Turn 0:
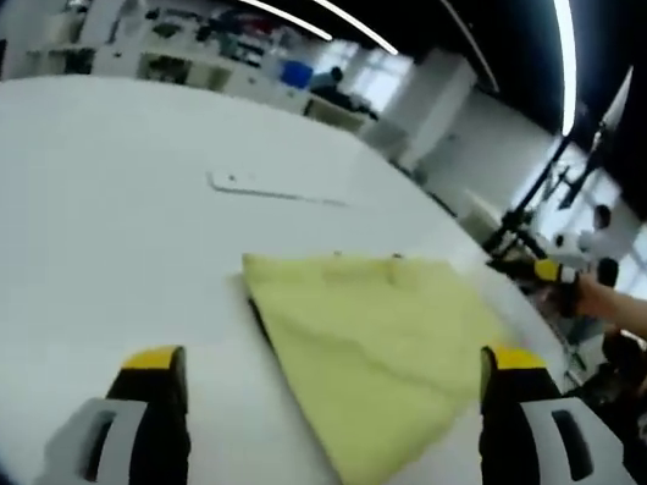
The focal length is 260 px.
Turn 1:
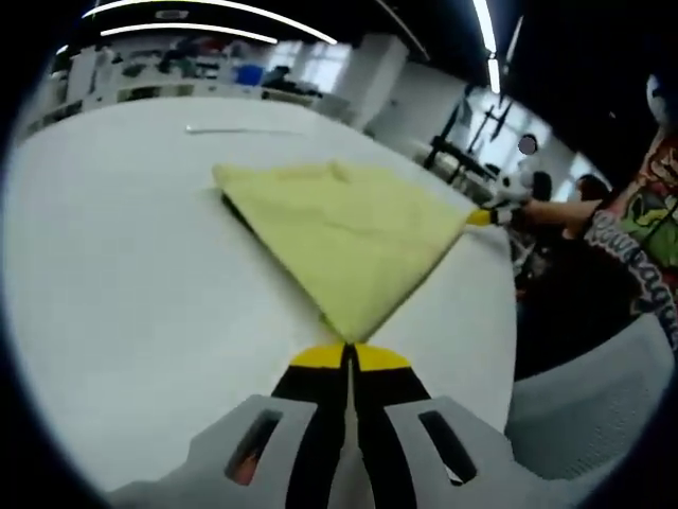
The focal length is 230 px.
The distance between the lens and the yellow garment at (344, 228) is 0.216 m.
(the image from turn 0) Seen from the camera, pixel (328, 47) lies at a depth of 4.970 m.
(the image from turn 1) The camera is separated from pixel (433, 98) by 3.630 m.
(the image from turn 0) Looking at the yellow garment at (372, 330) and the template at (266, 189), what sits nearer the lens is the yellow garment.
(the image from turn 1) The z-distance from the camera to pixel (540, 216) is 0.358 m.
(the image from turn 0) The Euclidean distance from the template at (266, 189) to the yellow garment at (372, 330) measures 0.232 m.
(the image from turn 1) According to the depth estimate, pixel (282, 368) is 0.102 m from the camera.
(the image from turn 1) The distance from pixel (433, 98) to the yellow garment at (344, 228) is 4.920 m.
